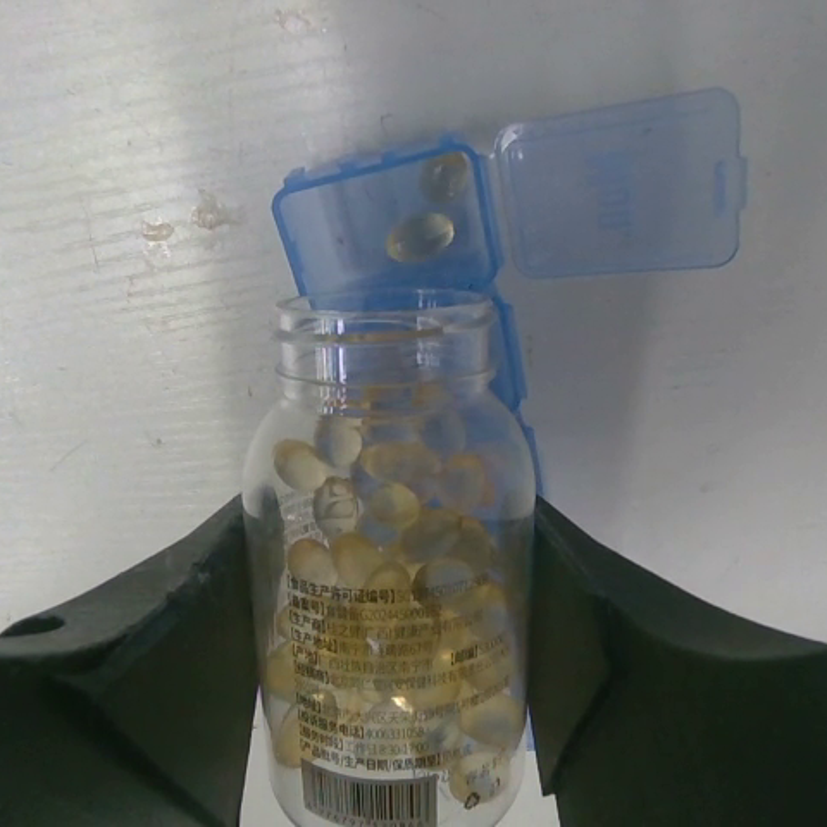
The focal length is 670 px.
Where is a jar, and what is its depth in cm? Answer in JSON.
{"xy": [391, 481], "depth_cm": 10.1}
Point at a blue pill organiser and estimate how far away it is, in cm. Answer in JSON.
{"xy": [629, 188], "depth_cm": 11.1}
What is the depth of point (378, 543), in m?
0.101
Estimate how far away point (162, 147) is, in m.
0.138
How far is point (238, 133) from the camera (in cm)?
13.6
